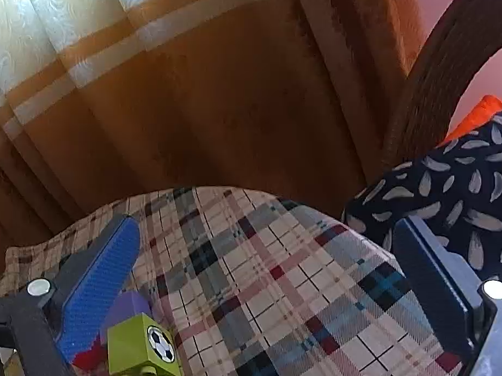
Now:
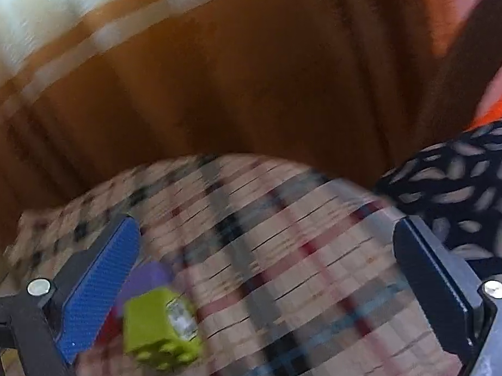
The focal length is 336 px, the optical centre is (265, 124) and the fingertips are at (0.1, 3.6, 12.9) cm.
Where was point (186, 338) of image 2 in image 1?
[167, 359]
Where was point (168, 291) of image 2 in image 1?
[149, 317]
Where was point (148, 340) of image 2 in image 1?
[132, 363]
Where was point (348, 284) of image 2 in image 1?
[316, 303]
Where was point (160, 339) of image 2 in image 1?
[143, 362]
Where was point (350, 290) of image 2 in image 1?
[318, 309]
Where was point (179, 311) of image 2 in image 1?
[160, 334]
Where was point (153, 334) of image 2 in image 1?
[136, 358]
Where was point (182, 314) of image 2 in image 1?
[163, 337]
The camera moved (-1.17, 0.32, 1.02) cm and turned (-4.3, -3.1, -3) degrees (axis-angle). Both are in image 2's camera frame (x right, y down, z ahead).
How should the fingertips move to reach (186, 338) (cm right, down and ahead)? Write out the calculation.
Same point in image 1: (167, 359)
Lens distortion: too large to triangulate
Estimated depth ≈ 15.5 cm
Right of the camera ≈ -4.4 cm
Down from the camera ≈ 11.9 cm
Offset = (right, down, depth) - fingertips = (-4.4, 11.9, 15.5) - (0.1, 3.6, 12.9) = (-4.5, 8.3, 2.6) cm
Is that point where the fingertips would close? no
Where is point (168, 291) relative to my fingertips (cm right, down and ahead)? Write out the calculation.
Same point in image 1: (149, 317)
Lens distortion: too large to triangulate
Estimated depth ≈ 17.4 cm
Right of the camera ≈ -5.7 cm
Down from the camera ≈ 9.9 cm
Offset = (right, down, depth) - fingertips = (-5.7, 9.9, 17.4) - (0.1, 3.6, 12.9) = (-5.8, 6.3, 4.5) cm
Is that point where the fingertips would close? no
